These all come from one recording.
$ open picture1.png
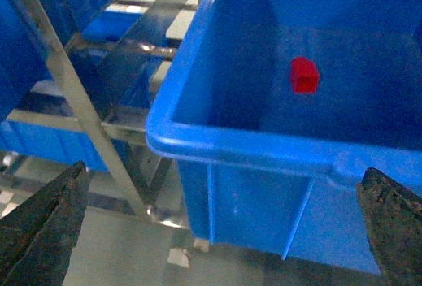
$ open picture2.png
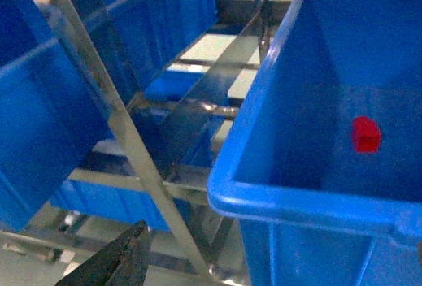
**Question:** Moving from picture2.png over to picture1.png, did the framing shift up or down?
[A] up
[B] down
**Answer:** [B] down

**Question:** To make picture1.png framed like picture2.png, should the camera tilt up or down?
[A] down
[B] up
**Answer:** [B] up

